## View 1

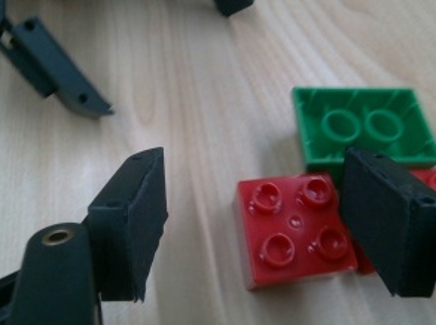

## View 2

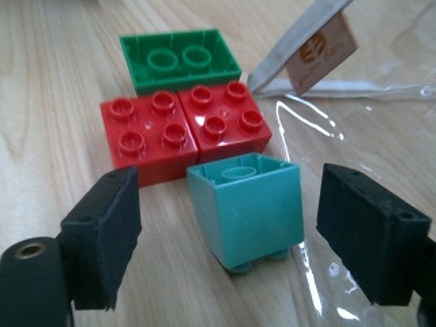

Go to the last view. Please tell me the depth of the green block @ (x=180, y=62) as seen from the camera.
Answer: About 13.5 centimeters
